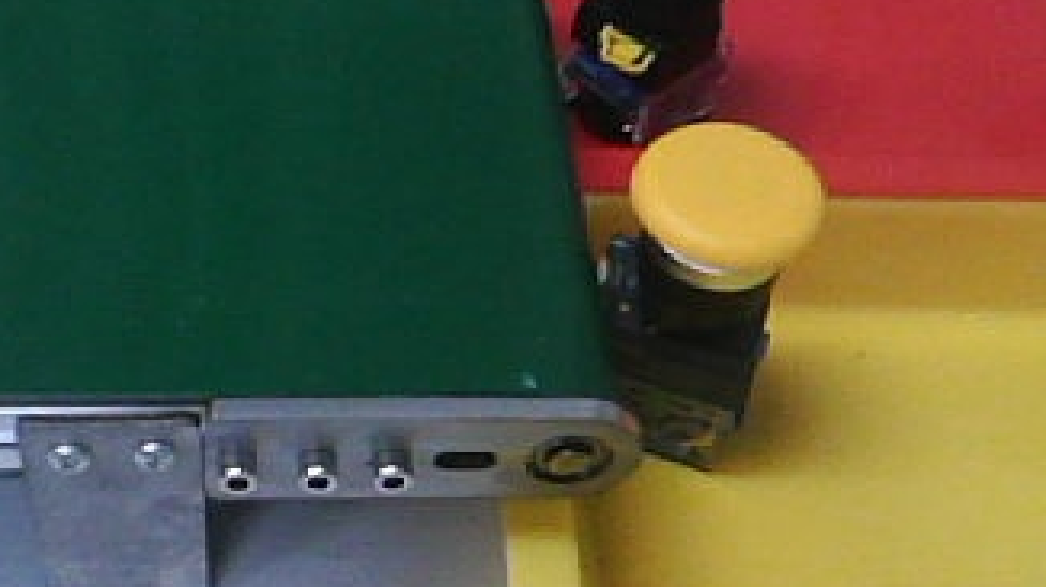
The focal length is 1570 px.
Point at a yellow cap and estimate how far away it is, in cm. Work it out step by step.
Location: (729, 200)
Opposite edges: (668, 132), (788, 261)
Size in pixels = sqrt((788 - 668)^2 + (261 - 132)^2) = 176 px
Real size ≈ 3.6 cm
Distance = focal length * real size / size in pixels = 1570 * 3.6 / 176 = 32.1 cm
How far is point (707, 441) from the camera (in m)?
0.35
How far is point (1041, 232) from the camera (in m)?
0.38
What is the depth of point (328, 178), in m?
0.32
